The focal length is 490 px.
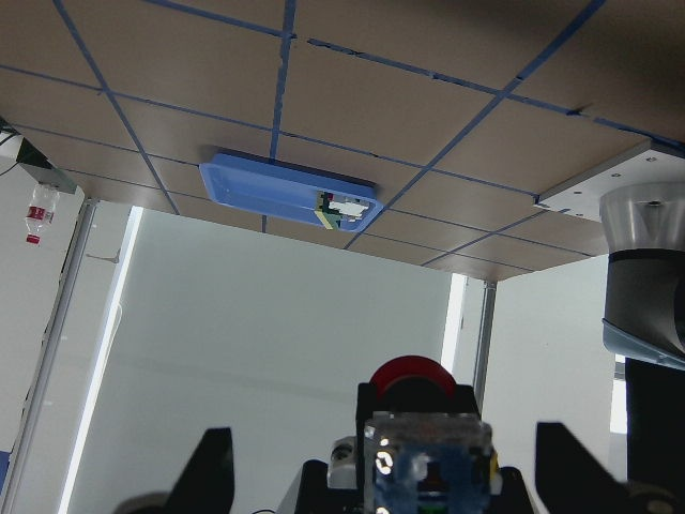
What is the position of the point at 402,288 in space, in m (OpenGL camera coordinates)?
(0.265, -0.170, -2.424)

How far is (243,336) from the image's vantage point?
2.343m

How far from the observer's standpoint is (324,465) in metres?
0.208

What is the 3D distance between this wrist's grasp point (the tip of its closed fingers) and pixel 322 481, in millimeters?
55

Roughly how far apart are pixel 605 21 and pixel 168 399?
233.1cm

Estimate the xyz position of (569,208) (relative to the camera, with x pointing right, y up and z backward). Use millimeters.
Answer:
(361, 74, -807)

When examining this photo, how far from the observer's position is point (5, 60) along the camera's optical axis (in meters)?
0.654

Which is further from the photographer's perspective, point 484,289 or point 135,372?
point 135,372

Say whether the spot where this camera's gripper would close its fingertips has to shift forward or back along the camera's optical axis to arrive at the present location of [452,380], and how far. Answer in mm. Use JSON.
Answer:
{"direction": "forward", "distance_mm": 36}

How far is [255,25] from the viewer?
1.625 ft

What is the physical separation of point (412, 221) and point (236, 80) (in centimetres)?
55.5

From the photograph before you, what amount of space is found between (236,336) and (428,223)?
1.527 metres

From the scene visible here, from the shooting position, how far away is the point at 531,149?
0.656m

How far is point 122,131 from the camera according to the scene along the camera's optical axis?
32.77 inches

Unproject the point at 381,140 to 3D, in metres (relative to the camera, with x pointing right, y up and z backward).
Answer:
(0.047, 0.161, -0.705)

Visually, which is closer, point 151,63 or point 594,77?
point 594,77

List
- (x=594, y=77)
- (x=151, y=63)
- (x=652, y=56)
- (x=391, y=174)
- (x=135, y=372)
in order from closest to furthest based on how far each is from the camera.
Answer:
1. (x=652, y=56)
2. (x=594, y=77)
3. (x=151, y=63)
4. (x=391, y=174)
5. (x=135, y=372)

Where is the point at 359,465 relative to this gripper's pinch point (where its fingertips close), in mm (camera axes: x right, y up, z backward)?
(-7, -20, -28)

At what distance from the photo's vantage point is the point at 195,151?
874 mm

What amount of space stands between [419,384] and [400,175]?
26.04 inches

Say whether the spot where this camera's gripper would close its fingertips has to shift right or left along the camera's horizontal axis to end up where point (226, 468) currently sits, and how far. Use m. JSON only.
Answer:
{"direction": "left", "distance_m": 0.045}

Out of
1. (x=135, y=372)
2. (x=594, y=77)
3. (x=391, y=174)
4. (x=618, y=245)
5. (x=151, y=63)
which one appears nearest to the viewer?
(x=594, y=77)

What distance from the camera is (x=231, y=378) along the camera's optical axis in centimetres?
232.8

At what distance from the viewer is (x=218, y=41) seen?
53.1cm

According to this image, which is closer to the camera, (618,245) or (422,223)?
(618,245)

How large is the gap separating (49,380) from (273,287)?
1.177 meters

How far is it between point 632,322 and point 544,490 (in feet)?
1.978
